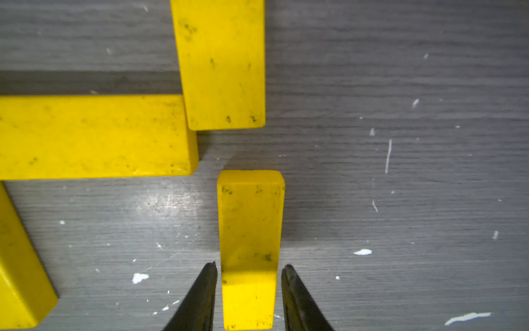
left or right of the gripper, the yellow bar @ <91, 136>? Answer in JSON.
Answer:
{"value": "left"}
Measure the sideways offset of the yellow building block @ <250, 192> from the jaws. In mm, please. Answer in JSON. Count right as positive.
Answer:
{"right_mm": -3}
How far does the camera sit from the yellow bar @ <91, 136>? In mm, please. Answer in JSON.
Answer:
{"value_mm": 68}
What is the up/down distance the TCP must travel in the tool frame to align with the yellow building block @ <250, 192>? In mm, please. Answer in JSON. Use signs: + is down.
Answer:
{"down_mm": -45}
